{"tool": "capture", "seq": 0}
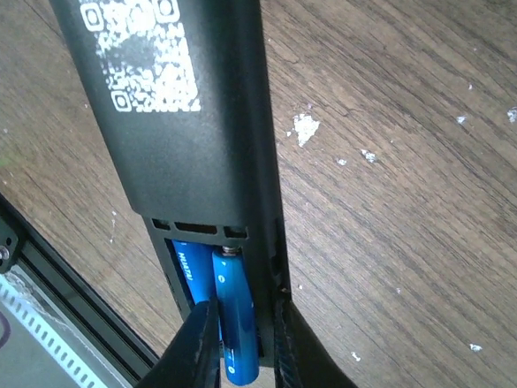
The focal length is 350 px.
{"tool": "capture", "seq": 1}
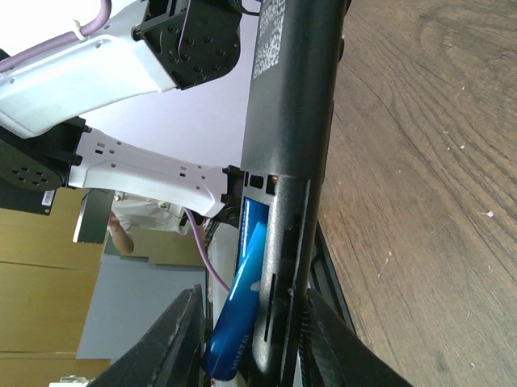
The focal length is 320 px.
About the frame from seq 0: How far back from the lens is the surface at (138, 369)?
34.0 cm
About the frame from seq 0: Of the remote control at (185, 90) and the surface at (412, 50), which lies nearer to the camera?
The remote control at (185, 90)
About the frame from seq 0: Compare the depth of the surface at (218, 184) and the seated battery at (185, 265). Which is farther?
The seated battery at (185, 265)
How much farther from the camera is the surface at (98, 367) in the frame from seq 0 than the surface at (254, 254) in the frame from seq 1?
28.2 cm
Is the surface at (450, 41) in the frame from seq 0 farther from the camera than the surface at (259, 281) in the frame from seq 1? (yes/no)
Yes
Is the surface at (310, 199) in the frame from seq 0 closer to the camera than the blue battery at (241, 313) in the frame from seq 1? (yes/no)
No
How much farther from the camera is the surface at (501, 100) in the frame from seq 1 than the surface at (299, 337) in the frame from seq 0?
19.5 cm
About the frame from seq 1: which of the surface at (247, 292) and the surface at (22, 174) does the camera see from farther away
The surface at (22, 174)
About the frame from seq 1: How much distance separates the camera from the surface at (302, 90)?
7.0 cm
